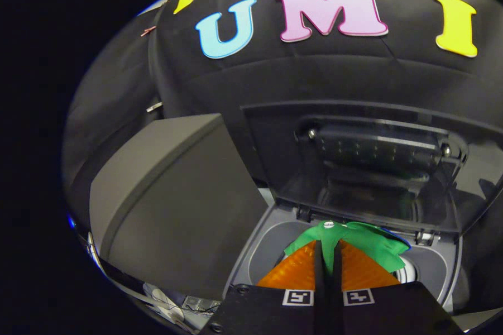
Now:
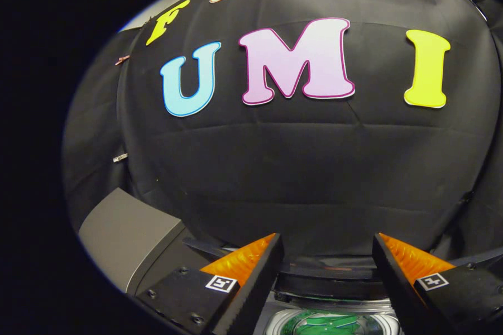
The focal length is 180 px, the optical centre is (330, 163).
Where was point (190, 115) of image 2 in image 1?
[229, 55]
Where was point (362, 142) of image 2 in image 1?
[395, 76]
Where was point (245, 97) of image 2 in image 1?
[284, 35]
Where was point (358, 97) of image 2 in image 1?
[391, 36]
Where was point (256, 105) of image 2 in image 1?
[294, 41]
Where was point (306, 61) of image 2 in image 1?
[340, 7]
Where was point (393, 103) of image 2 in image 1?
[425, 44]
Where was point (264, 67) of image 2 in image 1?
[301, 12]
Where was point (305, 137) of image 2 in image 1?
[342, 69]
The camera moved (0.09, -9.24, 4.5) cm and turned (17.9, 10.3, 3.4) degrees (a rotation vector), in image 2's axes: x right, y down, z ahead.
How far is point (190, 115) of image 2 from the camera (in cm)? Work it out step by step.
In image 1: (229, 55)
Lens distortion: too large to triangulate
Estimated depth ~ 51.8 cm
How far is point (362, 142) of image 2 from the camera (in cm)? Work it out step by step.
In image 1: (395, 76)
Lens distortion: too large to triangulate
Estimated depth ~ 58.6 cm
